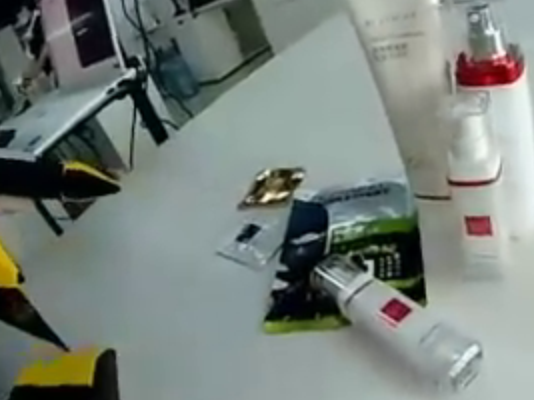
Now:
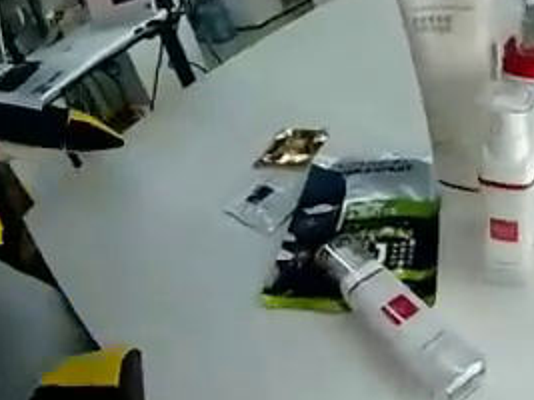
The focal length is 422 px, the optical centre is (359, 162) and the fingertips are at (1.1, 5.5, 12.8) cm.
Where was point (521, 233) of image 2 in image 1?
[494, 226]
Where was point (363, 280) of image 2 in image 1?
[356, 293]
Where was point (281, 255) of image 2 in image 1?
[275, 284]
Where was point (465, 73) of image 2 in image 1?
[423, 92]
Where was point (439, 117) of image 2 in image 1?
[405, 136]
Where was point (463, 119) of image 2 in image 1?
[426, 133]
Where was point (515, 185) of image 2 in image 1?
[480, 181]
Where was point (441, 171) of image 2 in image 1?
[414, 186]
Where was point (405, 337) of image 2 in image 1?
[402, 336]
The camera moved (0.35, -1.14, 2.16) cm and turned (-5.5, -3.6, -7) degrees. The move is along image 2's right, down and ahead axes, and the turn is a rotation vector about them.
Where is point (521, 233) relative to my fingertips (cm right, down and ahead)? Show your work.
In image 1: (494, 226)
Lens distortion: large, but it has little effect on this depth
Corrected for the turn = (494, 226) rotated by (5.5, 3.6, 7) degrees = (516, 204)
Disparity in y = 204 - 233 = -29 px
Pixels from centre = 204 - 162 = 42 px
Depth = (focal length · move down - pixels from centre · move ahead) / disparity = (422 · (-1.14) - 42 · 2.16) / (-29) = (-481.08 - 90.72) / (-29) = -571.8 / (-29) = 19.7 cm
Right of the camera ≈ 8.1 cm
Down from the camera ≈ 3.5 cm
From the fingertips = (right, down, depth) - fingertips = (8.1, 3.5, 19.7) - (1.1, 5.5, 12.8) = (7.0, -2.0, 6.9) cm
Would the fingertips close on that exact spot? no
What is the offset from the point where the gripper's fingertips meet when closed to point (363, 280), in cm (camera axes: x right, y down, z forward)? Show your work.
In image 1: (356, 293)
Lens distortion: small
Corrected for the turn = (356, 293) rotated by (5.5, 3.6, 7) degrees = (369, 250)
Disparity in y = 250 - 280 = -30 px
Pixels from centre = 250 - 162 = 88 px
Depth = (focal length · move down - pixels from centre · move ahead) / disparity = (422 · (-1.14) - 88 · 2.16) / (-30) = (-481.08 - 190.08) / (-30) = -671.16 / (-30) = 22.4 cm
Right of the camera ≈ 0.3 cm
Down from the camera ≈ 6.5 cm
From the fingertips = (right, down, depth) - fingertips = (0.3, 6.5, 22.4) - (1.1, 5.5, 12.8) = (-0.8, 1.0, 9.6) cm
Would the fingertips close on that exact spot? no
